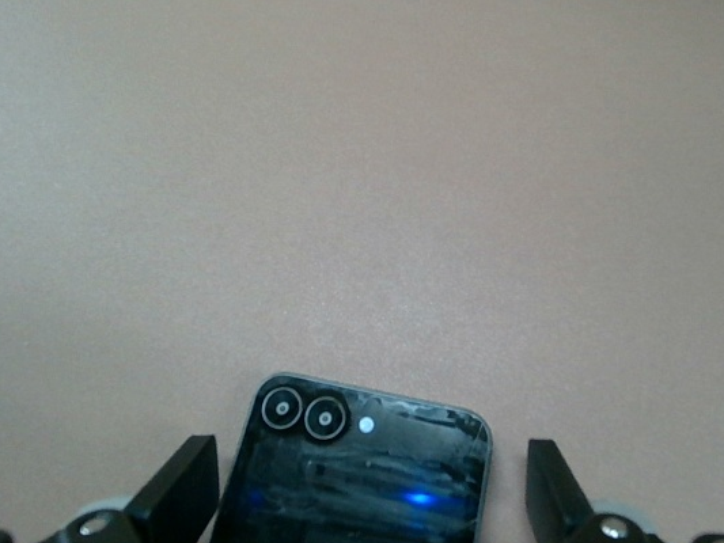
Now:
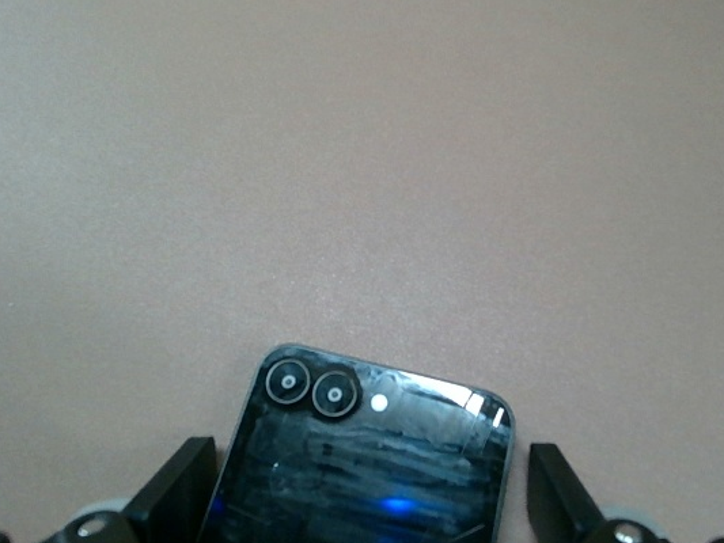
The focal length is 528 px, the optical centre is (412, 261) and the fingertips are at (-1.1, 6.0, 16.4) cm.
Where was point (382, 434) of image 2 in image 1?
[370, 454]
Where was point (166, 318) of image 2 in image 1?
[169, 350]
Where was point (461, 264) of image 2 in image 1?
[442, 287]
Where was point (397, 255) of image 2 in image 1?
[382, 282]
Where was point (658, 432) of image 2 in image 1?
[648, 430]
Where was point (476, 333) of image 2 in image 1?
[459, 351]
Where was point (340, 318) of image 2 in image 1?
[330, 343]
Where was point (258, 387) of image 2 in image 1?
[255, 414]
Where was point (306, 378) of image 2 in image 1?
[298, 404]
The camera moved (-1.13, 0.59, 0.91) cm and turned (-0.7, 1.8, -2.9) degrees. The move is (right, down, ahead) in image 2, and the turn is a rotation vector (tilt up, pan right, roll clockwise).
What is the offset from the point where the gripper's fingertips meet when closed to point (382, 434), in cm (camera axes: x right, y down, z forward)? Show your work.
Match in image 1: (370, 454)
Lens distortion: small
With the camera's turn undone = (370, 454) rotated by (0.7, -1.8, 2.9) degrees = (344, 445)
Shift in x = 344 - 382 = -38 px
Pixels from centre = 344 - 412 = -68 px
Depth = (focal length × move right - pixels from centre × move ahead) / shift = (528 × (-1.13) - (-68) × 0.91) / (-38) = (-596.64 - (-61.88)) / (-38) = -534.76 / (-38) = 14.1 cm
Right of the camera = (x - centre x) × depth / focal length = (382 - 412) × 14.1 / 528 = -0.8 cm
Down from the camera = (y - centre y) × depth / focal length = (434 - 261) × 14.1 / 528 = 4.6 cm
From the fingertips = (right, down, depth) - fingertips = (-0.8, 4.6, 14.1) - (-1.1, 6.0, 16.4) = (0.3, -1.4, -2.3) cm
Would closing now pinch that exact spot? maybe
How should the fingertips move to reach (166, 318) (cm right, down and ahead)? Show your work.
Match in image 1: (169, 350)
Lens distortion: small
With the camera's turn undone = (169, 350) rotated by (0.7, -1.8, 2.9) degrees = (145, 332)
Shift in x = 145 - 166 = -21 px
Pixels from centre = 145 - 412 = -267 px
Depth = (focal length × move right - pixels from centre × move ahead) / shift = (528 × (-1.13) - (-267) × 0.91) / (-21) = (-596.64 - (-242.97)) / (-21) = -353.67 / (-21) = 16.8 cm
Right of the camera = (x - centre x) × depth / focal length = (166 - 412) × 16.8 / 528 = -7.8 cm
Down from the camera = (y - centre y) × depth / focal length = (318 - 261) × 16.8 / 528 = 1.8 cm
From the fingertips = (right, down, depth) - fingertips = (-7.8, 1.8, 16.8) - (-1.1, 6.0, 16.4) = (-6.7, -4.2, 0.4) cm
Would closing now pinch that exact spot? no
